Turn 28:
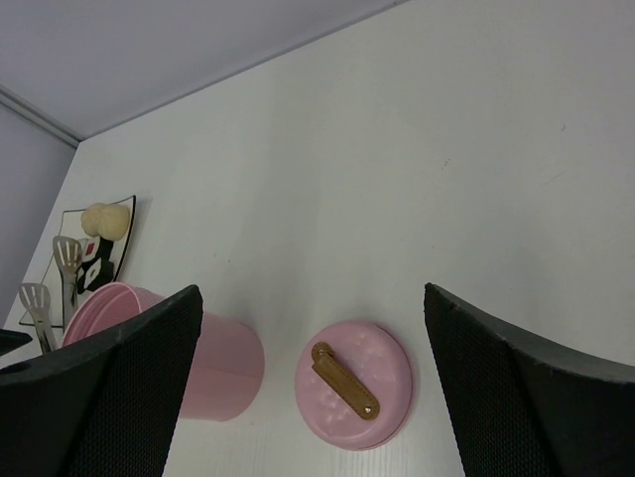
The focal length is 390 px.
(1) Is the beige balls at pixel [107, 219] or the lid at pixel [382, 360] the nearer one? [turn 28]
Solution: The lid
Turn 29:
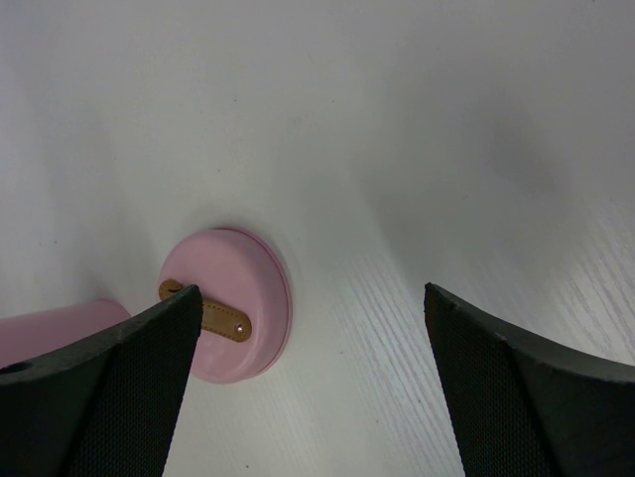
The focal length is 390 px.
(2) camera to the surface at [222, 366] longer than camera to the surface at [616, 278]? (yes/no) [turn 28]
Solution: Yes
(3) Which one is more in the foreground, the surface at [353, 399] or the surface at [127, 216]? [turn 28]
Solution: The surface at [353, 399]
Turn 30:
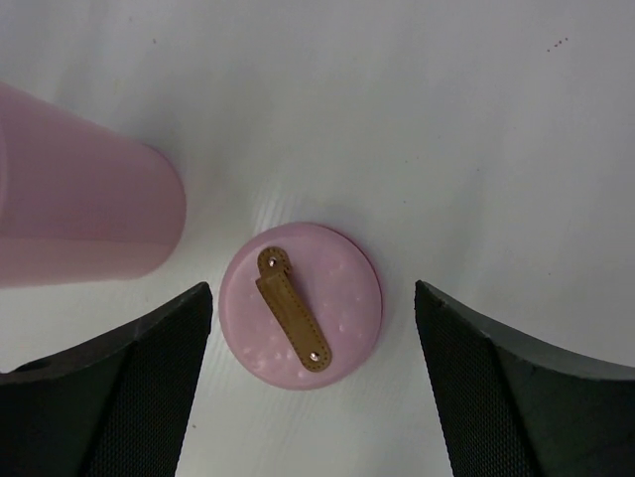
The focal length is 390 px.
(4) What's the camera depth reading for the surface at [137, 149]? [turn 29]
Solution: About 31.5 cm
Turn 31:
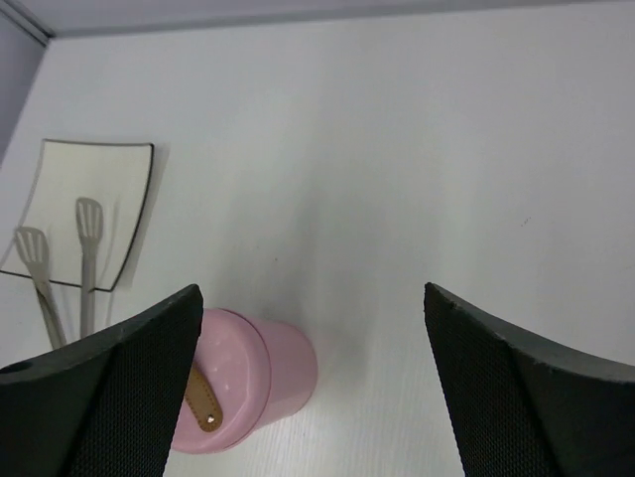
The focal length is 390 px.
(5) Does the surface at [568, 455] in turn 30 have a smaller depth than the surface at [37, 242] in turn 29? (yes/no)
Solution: Yes
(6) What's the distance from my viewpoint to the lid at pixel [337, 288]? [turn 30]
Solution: About 23.5 cm
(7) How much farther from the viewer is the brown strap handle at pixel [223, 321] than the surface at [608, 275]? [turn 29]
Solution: About 7.2 cm
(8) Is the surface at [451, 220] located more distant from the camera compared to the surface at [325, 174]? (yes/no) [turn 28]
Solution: No
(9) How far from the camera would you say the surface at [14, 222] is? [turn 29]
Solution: About 41.6 cm
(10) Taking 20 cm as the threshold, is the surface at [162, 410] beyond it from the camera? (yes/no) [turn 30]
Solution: No
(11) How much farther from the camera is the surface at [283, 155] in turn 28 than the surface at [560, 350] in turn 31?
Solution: 43.1 cm
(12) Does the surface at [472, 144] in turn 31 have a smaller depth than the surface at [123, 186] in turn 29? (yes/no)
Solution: No
